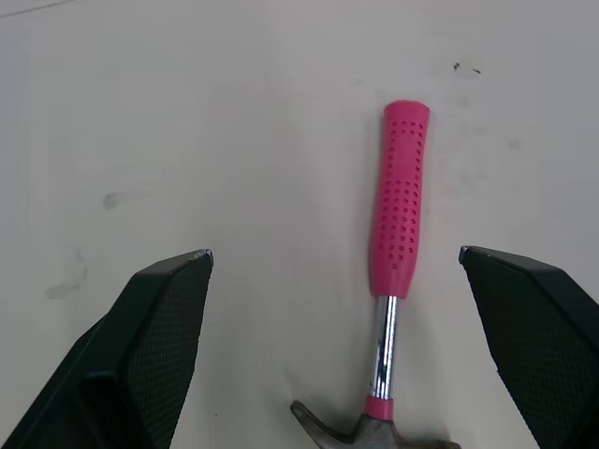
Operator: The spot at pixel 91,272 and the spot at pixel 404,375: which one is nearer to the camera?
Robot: spot at pixel 404,375
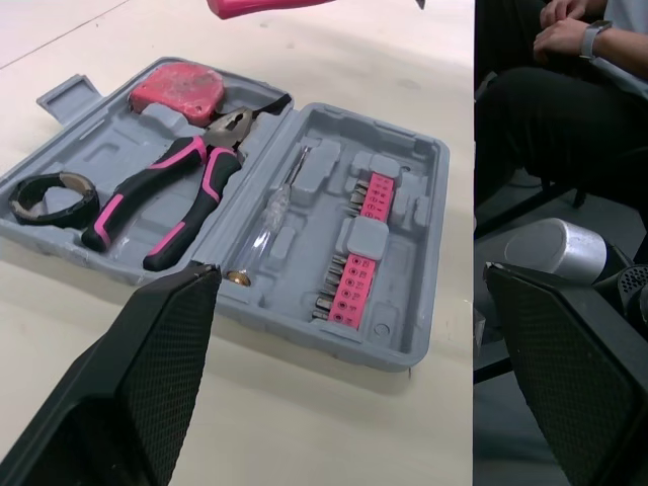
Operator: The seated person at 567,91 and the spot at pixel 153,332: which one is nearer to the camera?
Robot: spot at pixel 153,332
